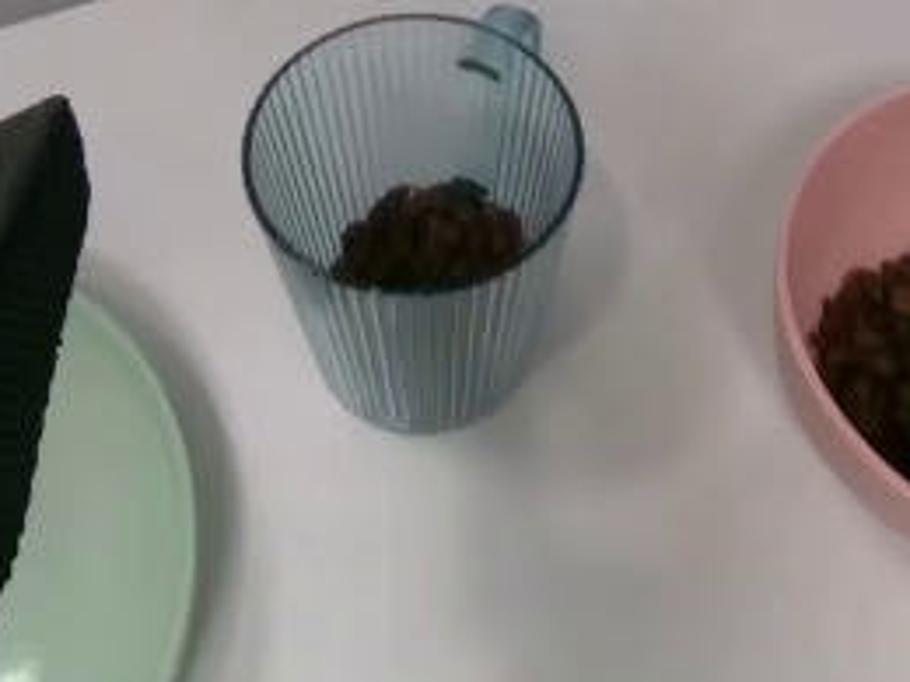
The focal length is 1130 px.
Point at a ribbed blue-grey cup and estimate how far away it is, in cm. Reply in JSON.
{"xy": [418, 96], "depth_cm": 32.2}
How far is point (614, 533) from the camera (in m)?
0.33
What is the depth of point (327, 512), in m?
0.34
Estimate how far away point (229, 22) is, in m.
0.45
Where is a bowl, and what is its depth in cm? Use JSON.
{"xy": [862, 218], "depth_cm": 34.1}
